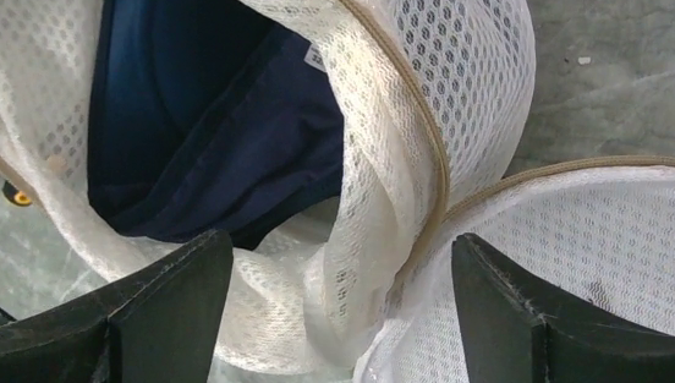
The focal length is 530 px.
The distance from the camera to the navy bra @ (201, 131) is 8 in.
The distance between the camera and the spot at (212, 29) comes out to 8 in.
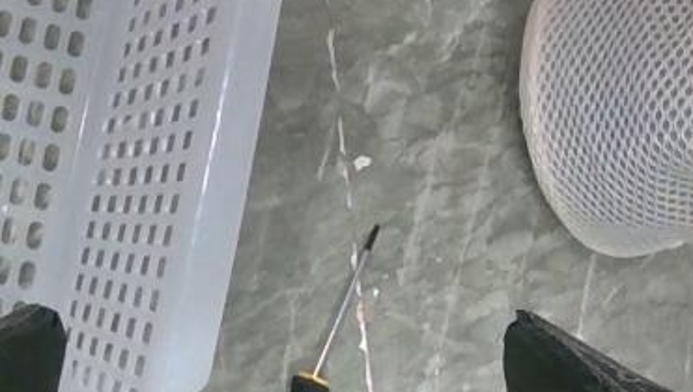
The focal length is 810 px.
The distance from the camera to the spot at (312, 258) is 14 in.
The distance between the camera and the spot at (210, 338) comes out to 9 in.
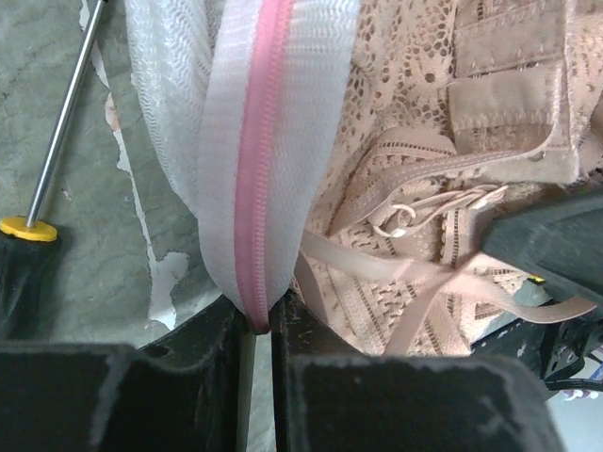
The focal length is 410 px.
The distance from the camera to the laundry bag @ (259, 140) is 3 in.
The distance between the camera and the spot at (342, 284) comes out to 6 in.
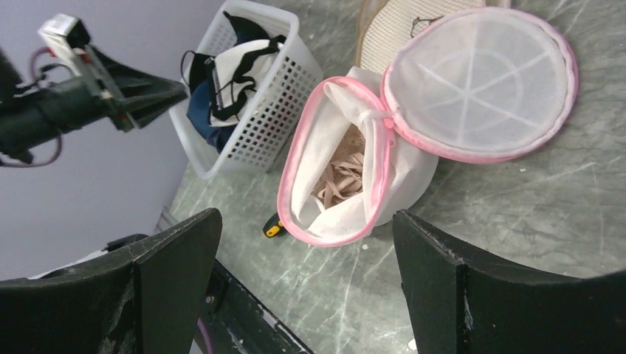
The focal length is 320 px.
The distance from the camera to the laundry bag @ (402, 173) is 11 in.
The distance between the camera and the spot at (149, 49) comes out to 28 in.
